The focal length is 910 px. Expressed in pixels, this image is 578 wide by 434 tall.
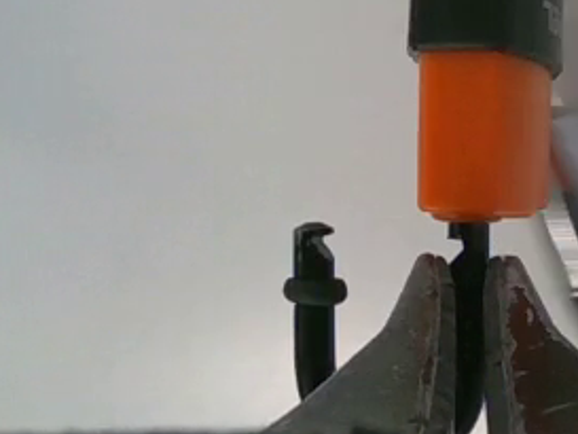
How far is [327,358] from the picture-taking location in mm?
156

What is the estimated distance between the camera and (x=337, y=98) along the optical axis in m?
0.24

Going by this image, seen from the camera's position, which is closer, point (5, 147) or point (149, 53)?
point (149, 53)

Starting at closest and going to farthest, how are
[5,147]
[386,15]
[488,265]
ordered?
[488,265]
[386,15]
[5,147]

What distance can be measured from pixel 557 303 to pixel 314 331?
0.09m

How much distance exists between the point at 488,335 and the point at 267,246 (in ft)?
0.50

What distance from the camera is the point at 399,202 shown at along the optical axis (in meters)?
0.23

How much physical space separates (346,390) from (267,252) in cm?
16.5

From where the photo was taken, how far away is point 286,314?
25.7 centimetres

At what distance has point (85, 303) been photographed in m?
0.29

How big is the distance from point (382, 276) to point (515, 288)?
0.391ft

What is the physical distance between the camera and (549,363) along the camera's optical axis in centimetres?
9.4

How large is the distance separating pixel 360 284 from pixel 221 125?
0.192 ft

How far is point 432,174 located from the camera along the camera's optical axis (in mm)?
142

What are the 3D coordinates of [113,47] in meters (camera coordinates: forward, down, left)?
(0.274, -0.049, 0.049)

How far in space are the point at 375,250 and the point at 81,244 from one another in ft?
0.32

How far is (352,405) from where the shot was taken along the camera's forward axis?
0.288 ft

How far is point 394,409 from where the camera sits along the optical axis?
8.6 cm

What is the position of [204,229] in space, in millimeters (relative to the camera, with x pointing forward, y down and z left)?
(267, 3, 22)

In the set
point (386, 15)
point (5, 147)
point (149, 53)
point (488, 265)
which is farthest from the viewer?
point (5, 147)

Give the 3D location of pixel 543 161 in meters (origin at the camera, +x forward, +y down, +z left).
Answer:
(0.142, -0.009, -0.041)

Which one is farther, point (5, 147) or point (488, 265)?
point (5, 147)
